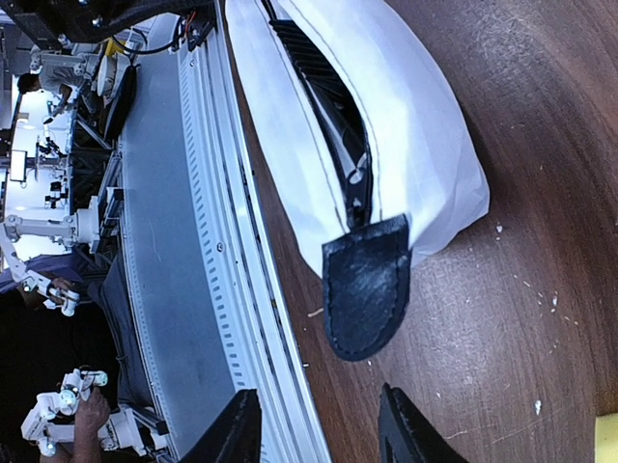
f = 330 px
1. i need the depth for the surface at (267, 111)
In inches, please. Number only.
5.2
2. i need the depth for the surface at (294, 369)
In inches, please. Number only.
10.7
3. i need the depth for the surface at (584, 185)
In inches, please. Number only.
4.8
